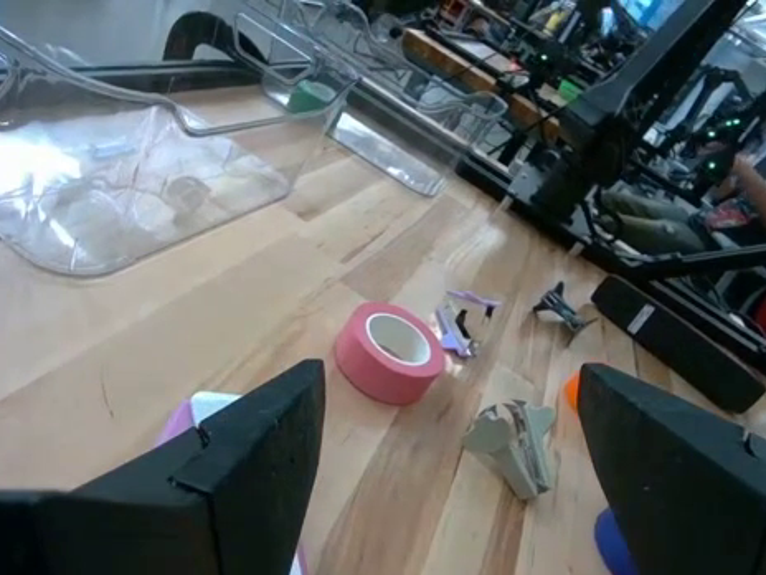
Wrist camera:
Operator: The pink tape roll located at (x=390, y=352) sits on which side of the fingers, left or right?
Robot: left
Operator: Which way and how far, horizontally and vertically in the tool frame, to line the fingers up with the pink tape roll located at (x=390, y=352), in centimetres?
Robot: left 2.1 cm / down 8.3 cm
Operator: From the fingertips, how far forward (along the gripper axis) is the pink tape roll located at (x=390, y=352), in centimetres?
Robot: 19.6 cm
